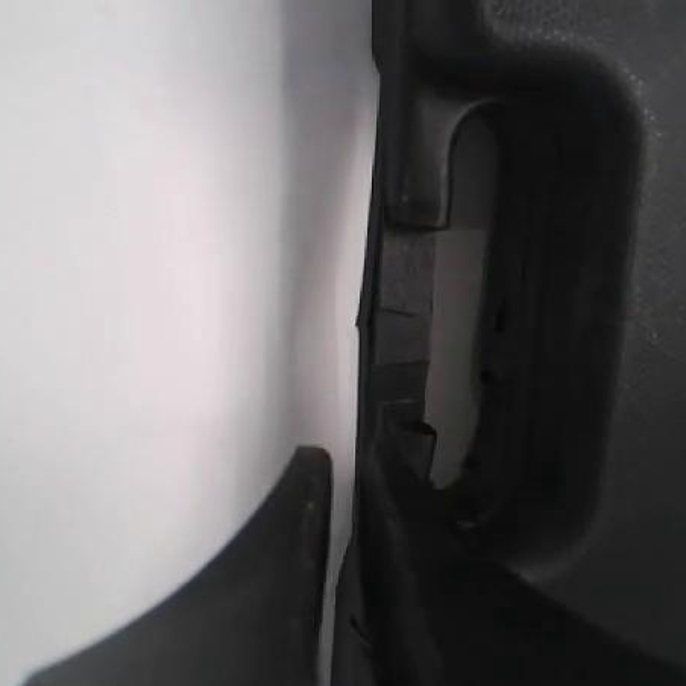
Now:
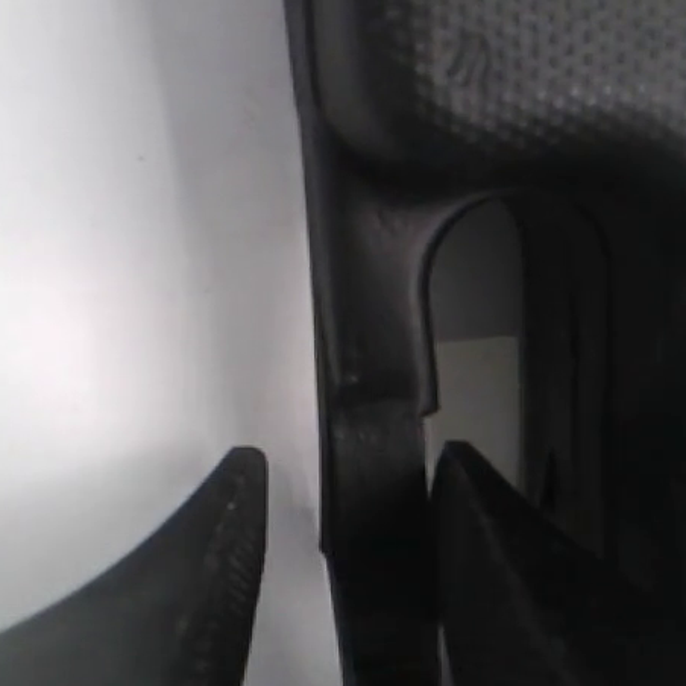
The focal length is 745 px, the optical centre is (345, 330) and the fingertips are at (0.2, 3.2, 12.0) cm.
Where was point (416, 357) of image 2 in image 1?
[442, 194]
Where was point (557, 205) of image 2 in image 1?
[532, 121]
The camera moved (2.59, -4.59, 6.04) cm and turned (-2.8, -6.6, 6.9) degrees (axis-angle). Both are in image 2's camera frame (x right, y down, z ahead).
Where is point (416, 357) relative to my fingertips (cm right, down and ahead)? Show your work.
Same point in image 1: (442, 194)
Lens distortion: small
With the camera's turn undone = (442, 194) rotated by (2.8, 6.6, -6.9) degrees = (512, 136)
Parallax in y = 136 - 357 = -221 px
Pixels from centre = 136 - 330 = -194 px
Depth = (focal length * move down - pixels from centre * move ahead) / parallax = (745 * (-4.59) - (-194) * 6.04) / (-221) = (-3419.55 - (-1171.76)) / (-221) = -2247.79 / (-221) = 10.2 cm
Right of the camera = (x - centre x) * depth / focal length = (416 - 345) * 10.2 / 745 = 1.0 cm
Down from the camera = (y - centre y) * depth / focal length = (357 - 330) * 10.2 / 745 = 0.4 cm
From the fingertips = (right, down, depth) - fingertips = (1.0, 0.4, 10.2) - (0.2, 3.2, 12.0) = (0.8, -2.8, -1.8) cm
Would the fingertips close on that exact spot? no
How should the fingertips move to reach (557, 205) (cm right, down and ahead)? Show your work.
Same point in image 1: (532, 121)
Lens distortion: small
With the camera's turn undone = (532, 121) rotated by (2.8, 6.6, -6.9) degrees = (599, 46)
Parallax in y = 46 - 205 = -159 px
Pixels from centre = 46 - 330 = -284 px
Depth = (focal length * move down - pixels from centre * move ahead) / parallax = (745 * (-4.59) - (-284) * 6.04) / (-159) = (-3419.55 - (-1715.36)) / (-159) = -1704.19 / (-159) = 10.7 cm
Right of the camera = (x - centre x) * depth / focal length = (557 - 345) * 10.7 / 745 = 3.0 cm
Down from the camera = (y - centre y) * depth / focal length = (205 - 330) * 10.7 / 745 = -1.8 cm
From the fingertips = (right, down, depth) - fingertips = (3.0, -1.8, 10.7) - (0.2, 3.2, 12.0) = (2.8, -5.0, -1.3) cm
Would the fingertips close on that exact spot? no
